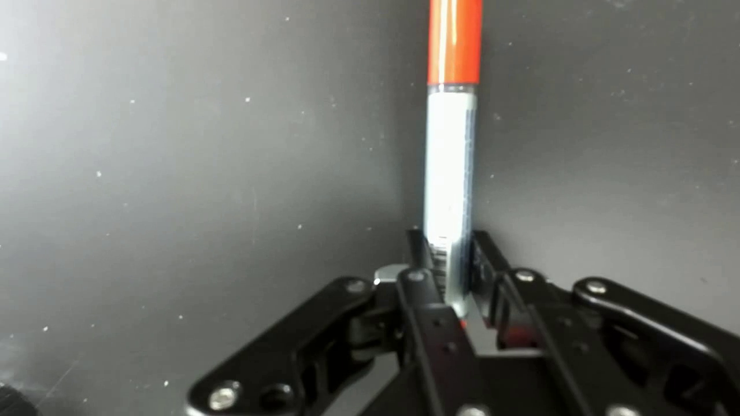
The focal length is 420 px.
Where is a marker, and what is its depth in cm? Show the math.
Pixel: (443, 162)
Endpoints: (426, 156), (472, 158)
Size in the image = √((472 − 426)² + (158 − 156)²) = 46 px
Real size ≈ 1.7 cm
Distance from the camera = focal length × real size ÷ size in the image = 420 × 1.7 ÷ 46 = 15.5 cm
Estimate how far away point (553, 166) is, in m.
0.18
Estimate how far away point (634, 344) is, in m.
0.11
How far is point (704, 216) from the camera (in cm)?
18.4
